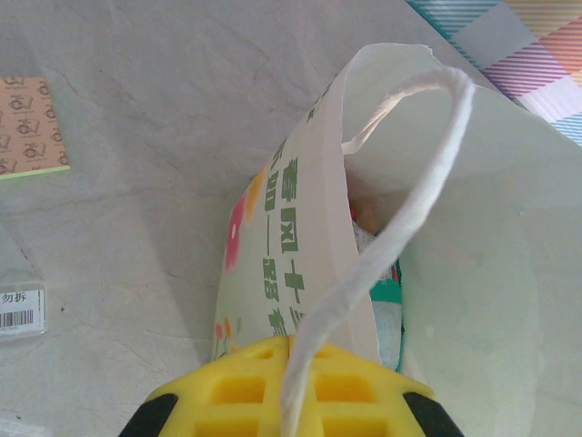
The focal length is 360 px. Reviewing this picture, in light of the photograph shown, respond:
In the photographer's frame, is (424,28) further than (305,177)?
Yes

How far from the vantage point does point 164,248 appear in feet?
1.08

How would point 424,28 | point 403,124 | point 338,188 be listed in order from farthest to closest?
1. point 424,28
2. point 403,124
3. point 338,188

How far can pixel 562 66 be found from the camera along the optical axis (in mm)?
555

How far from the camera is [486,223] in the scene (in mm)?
241

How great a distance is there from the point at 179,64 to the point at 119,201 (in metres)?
0.15

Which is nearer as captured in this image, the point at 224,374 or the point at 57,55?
the point at 224,374

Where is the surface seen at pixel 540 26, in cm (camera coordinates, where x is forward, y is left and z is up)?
(51.5, -37.1, 28.0)

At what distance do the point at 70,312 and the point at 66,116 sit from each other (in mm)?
167

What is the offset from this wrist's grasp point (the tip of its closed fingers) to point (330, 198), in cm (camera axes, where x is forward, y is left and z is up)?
(2.5, -1.4, 4.2)

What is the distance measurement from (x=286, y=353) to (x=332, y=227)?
4.9 cm

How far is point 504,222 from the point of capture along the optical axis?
0.23m

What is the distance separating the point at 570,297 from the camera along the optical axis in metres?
0.20

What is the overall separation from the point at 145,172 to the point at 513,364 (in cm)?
32.5

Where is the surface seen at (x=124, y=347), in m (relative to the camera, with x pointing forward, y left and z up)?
(0.305, 0.139, -0.110)

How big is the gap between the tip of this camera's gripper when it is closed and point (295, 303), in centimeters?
5.4

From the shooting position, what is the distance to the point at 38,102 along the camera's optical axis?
0.951 ft

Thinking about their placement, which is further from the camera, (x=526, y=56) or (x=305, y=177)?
(x=526, y=56)

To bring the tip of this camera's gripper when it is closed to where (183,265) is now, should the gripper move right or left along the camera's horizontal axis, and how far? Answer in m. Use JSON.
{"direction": "left", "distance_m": 0.097}

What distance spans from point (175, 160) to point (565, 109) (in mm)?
672

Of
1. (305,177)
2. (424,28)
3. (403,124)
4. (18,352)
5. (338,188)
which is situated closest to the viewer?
(338,188)

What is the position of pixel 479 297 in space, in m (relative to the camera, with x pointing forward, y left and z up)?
(0.252, -0.138, -0.055)

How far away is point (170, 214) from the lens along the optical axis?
33.7cm

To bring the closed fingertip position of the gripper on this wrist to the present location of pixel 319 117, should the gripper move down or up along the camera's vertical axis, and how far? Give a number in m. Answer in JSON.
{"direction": "up", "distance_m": 0.074}

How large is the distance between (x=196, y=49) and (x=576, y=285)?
14.76 inches

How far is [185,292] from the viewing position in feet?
1.10

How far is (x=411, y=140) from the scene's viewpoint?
22.5 cm
